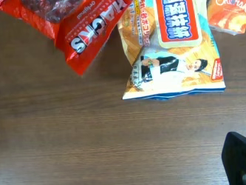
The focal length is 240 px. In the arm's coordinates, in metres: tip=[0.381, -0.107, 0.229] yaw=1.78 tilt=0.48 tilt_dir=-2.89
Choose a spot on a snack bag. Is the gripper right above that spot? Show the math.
Snack bag: at (170, 12)
Where the gripper would land: (109, 90)
Gap right in the picture ~ 0.073 m
Gap up in the picture ~ 0.099 m
Picture right, in the arm's axes = (cos(yaw), sin(yaw)) = (cos(1.78), sin(1.78)) = (-0.208, 0.978)
Picture up, in the arm's axes = (-sin(yaw), cos(yaw)) = (-0.978, -0.208)
Move = gap right * picture right + gap up * picture up = 0.073 * (-0.208, 0.978) + 0.099 * (-0.978, -0.208) = (-0.112, 0.051) m
Goal = tip + move = (0.381, -0.107) + (-0.112, 0.051) = (0.269, -0.056) m
Length of the move = sqrt((-0.112)**2 + 0.051**2) = 0.123 m
Lined up (within 0.02 m)? 0.123 >= 0.02, so no
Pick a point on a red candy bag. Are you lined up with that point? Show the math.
Red candy bag: at (63, 8)
Where the gripper would land: (109, 90)
Gap right in the picture ~ -0.058 m
Gap up in the picture ~ 0.106 m
Picture right, in the arm's axes = (cos(yaw), sin(yaw)) = (cos(1.78), sin(1.78)) = (-0.208, 0.978)
Picture up, in the arm's axes = (-sin(yaw), cos(yaw)) = (-0.978, -0.208)
Move = gap right * picture right + gap up * picture up = -0.058 * (-0.208, 0.978) + 0.106 * (-0.978, -0.208) = (-0.092, -0.079) m
Goal = tip + move = (0.381, -0.107) + (-0.092, -0.079) = (0.289, -0.186) m
Length of the move = sqrt((-0.092)**2 + (-0.079)**2) = 0.121 m
Lined up (within 0.02 m)? 0.121 >= 0.02, so no
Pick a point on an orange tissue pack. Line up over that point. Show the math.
Orange tissue pack: at (233, 0)
Where the gripper would land: (109, 90)
Gap right in the picture ~ 0.155 m
Gap up in the picture ~ 0.116 m
Picture right, in the arm's axes = (cos(yaw), sin(yaw)) = (cos(1.78), sin(1.78)) = (-0.208, 0.978)
Picture up, in the arm's axes = (-sin(yaw), cos(yaw)) = (-0.978, -0.208)
Move = gap right * picture right + gap up * picture up = 0.155 * (-0.208, 0.978) + 0.116 * (-0.978, -0.208) = (-0.146, 0.127) m
Goal = tip + move = (0.381, -0.107) + (-0.146, 0.127) = (0.235, 0.020) m
Length of the move = sqrt((-0.146)**2 + 0.127**2) = 0.194 m
Lined up to begin with (within 0.02 m)? 0.194 >= 0.02, so no
